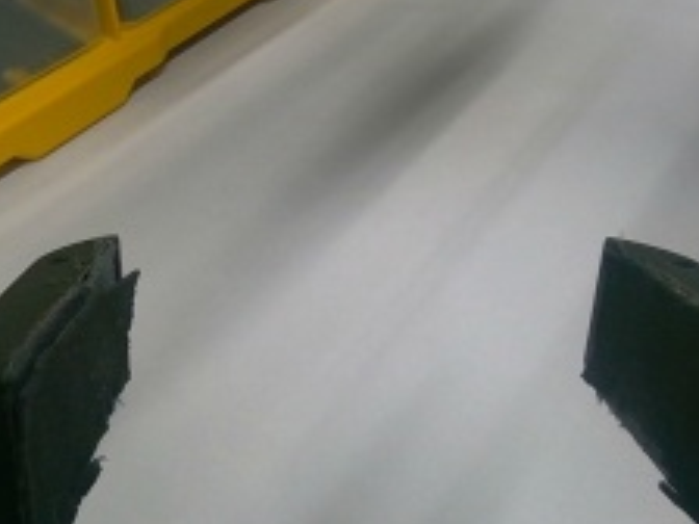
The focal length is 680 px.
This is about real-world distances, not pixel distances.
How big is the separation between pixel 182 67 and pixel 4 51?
8.8 centimetres

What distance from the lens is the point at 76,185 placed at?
10.46 inches

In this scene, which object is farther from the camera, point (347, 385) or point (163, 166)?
point (163, 166)

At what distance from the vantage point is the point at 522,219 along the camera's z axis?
0.895ft

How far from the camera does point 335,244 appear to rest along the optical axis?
10.12 inches

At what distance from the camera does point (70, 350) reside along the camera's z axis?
7.5 centimetres

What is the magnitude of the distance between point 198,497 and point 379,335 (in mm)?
79

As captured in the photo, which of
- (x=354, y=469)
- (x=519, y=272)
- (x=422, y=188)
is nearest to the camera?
(x=354, y=469)

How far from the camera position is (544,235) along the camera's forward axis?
268 mm

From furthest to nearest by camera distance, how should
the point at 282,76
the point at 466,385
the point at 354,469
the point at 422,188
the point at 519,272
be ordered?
the point at 282,76, the point at 422,188, the point at 519,272, the point at 466,385, the point at 354,469

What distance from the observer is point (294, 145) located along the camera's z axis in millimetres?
290

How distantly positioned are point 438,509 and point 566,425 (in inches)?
2.01

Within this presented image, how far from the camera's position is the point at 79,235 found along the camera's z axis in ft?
0.82

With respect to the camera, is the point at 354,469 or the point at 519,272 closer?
the point at 354,469

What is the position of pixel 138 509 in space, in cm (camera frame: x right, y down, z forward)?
(-6.0, 7.0, 19.1)

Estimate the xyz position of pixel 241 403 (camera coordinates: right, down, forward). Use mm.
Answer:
(-34, 45, 214)

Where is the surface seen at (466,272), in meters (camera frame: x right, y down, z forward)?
(0.043, 0.004, 0.254)

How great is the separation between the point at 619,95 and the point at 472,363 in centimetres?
17.4

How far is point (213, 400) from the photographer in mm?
214

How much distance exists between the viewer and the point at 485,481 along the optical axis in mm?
205

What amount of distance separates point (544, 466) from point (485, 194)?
0.11 metres

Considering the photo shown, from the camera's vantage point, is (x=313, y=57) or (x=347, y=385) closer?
(x=347, y=385)

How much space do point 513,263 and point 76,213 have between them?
0.553ft
